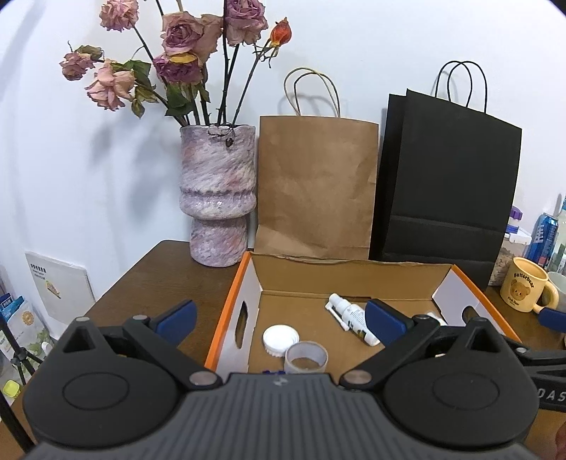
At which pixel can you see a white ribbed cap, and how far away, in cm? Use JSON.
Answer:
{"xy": [280, 339], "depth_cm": 29.0}

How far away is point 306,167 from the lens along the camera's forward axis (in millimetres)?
434

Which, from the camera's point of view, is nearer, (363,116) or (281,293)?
(281,293)

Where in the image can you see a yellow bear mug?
[527, 288]

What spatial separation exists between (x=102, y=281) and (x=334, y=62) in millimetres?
847

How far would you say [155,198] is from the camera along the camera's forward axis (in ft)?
1.807

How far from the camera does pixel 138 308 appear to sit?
1.100 feet

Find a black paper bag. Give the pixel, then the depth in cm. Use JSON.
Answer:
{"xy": [446, 184], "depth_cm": 36.4}

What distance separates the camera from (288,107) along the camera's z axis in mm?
452

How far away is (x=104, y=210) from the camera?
0.579 metres

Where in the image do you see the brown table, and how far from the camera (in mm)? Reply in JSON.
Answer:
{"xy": [149, 280], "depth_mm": 405}

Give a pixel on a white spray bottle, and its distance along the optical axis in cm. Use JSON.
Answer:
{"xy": [348, 317], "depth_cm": 32.5}

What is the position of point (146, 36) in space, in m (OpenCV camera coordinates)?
(-0.295, -0.437, 0.399)

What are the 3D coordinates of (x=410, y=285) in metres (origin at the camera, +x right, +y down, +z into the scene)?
(0.206, 0.080, 0.382)

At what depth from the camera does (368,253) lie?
0.458 metres

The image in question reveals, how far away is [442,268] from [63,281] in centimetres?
109.7

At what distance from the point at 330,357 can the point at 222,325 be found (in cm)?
14.3

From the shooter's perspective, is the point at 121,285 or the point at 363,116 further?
the point at 363,116

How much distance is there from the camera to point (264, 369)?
26.5 centimetres

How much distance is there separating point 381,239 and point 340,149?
16.7cm

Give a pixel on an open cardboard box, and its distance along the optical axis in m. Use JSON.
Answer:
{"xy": [232, 294], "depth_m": 0.273}

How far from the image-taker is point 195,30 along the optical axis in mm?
227
